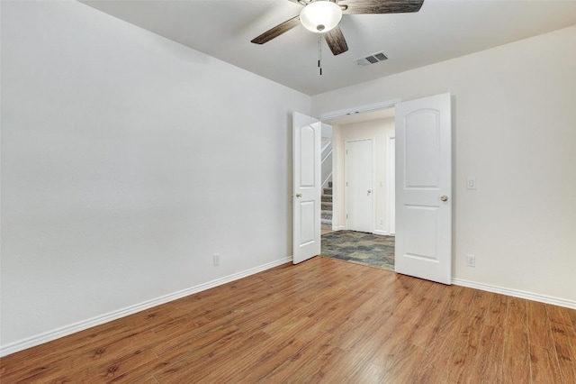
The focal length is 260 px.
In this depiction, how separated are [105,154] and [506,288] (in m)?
4.00

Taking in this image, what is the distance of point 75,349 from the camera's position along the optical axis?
182 centimetres

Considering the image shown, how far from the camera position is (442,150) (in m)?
2.91

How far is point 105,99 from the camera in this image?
7.12 ft

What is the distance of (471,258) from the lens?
2859mm

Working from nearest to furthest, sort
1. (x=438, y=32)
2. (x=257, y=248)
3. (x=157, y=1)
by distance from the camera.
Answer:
(x=157, y=1), (x=438, y=32), (x=257, y=248)

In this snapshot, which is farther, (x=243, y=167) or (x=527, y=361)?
(x=243, y=167)

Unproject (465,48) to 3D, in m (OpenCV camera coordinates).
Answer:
(1.83, -1.48, 2.69)

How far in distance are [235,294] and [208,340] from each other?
80 centimetres

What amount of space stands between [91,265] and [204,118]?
1.70 metres

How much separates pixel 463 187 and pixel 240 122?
2.66 m

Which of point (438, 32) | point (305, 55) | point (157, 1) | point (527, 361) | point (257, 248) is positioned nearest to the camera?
point (527, 361)

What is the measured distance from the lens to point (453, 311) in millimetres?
2312

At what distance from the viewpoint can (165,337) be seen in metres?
1.96

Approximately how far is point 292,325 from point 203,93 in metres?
2.45

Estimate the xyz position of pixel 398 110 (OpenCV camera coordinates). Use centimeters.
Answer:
(138, -102, 326)

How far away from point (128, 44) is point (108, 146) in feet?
3.03

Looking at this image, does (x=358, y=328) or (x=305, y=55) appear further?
(x=305, y=55)

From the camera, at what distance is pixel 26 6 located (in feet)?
6.02

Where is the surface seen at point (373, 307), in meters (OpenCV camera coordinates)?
(0.79, 1.06, 2.38)

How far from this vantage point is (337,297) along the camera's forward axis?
8.59ft

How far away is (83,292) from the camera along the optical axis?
2.07 meters
